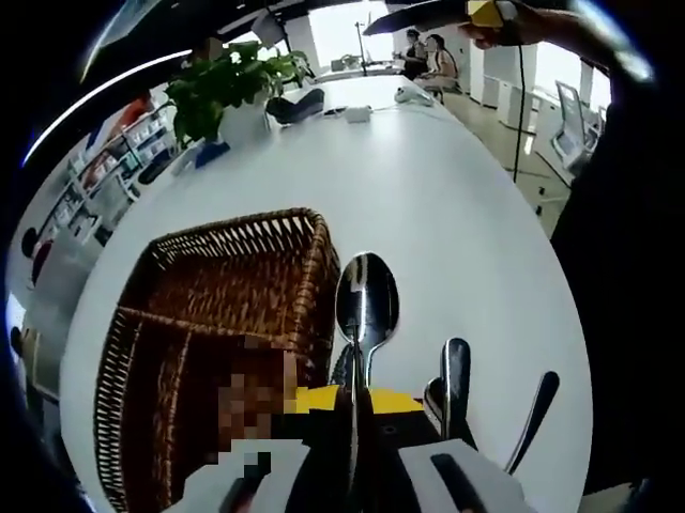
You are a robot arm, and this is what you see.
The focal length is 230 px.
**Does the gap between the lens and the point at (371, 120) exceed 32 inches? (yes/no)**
No.

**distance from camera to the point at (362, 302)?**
5.5 inches.

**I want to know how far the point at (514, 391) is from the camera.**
4.3 inches.

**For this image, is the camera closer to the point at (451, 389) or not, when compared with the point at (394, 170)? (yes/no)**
Yes.

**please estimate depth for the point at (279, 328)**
6.3 inches.

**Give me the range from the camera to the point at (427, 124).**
14.2 inches.

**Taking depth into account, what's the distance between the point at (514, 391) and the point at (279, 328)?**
6.9 inches.

